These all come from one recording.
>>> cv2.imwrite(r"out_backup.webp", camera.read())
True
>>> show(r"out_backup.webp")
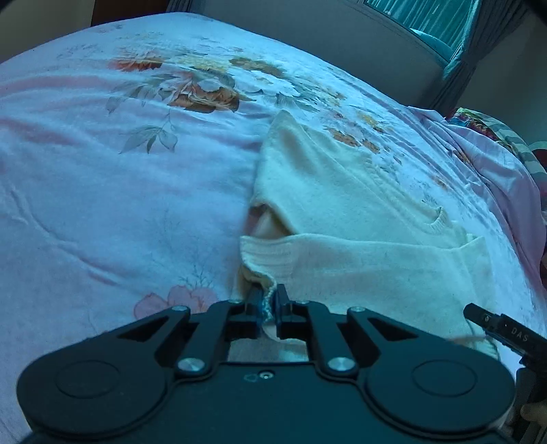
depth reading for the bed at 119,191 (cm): 16.3
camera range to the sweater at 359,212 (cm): 23.7
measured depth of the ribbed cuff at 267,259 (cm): 16.4
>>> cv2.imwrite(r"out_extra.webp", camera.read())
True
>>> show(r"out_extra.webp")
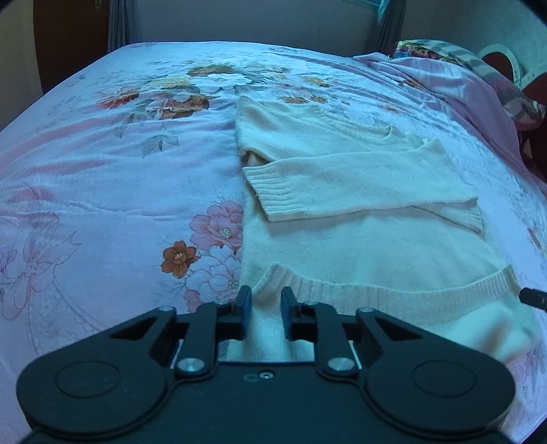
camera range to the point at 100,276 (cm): 17.3
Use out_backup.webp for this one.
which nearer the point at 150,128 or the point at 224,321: point at 224,321
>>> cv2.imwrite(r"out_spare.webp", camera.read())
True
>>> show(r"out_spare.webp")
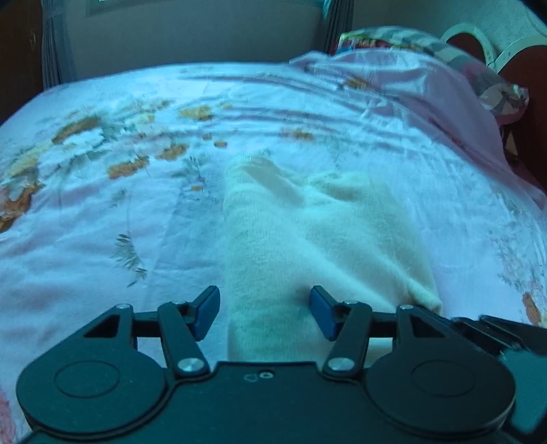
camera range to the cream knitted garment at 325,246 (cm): 20.2
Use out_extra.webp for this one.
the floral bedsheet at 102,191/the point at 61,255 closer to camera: point at 61,255
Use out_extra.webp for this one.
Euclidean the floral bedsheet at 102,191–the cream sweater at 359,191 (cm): 28.6
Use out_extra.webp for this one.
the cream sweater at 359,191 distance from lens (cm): 26.8
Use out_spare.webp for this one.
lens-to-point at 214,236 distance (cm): 22.9
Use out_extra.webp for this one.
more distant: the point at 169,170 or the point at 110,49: point at 110,49
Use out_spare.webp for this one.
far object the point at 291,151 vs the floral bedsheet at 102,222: point at 291,151
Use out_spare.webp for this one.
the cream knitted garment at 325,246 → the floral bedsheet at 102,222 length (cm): 22.1
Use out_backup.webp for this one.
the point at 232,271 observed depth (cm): 15.8
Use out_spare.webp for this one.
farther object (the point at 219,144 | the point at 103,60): point at 103,60
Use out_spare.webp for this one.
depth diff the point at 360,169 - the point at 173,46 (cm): -87.1
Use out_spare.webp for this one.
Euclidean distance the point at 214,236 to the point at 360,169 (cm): 22.6
